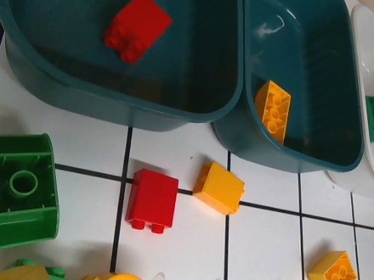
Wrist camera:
What does the red lego located at (137, 24) measure across?
3.2 cm

Out of the upturned green brick located at (21, 188) and the red lego located at (137, 24), which one is the farther away?
the red lego

What's the length of the vector from the upturned green brick located at (21, 188) to the red lego located at (137, 24)?
14.6 cm

how long is the thing, the red lego located at (137, 24)
4.8 cm

